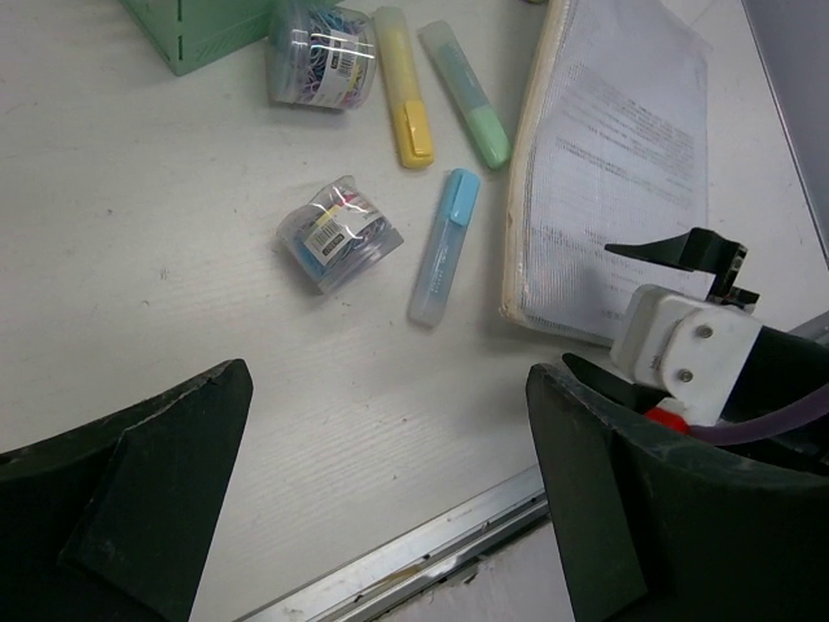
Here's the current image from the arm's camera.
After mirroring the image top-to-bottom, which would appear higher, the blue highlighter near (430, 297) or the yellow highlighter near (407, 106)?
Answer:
the blue highlighter
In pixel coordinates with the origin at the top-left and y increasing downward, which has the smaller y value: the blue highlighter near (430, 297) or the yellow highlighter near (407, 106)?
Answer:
the yellow highlighter
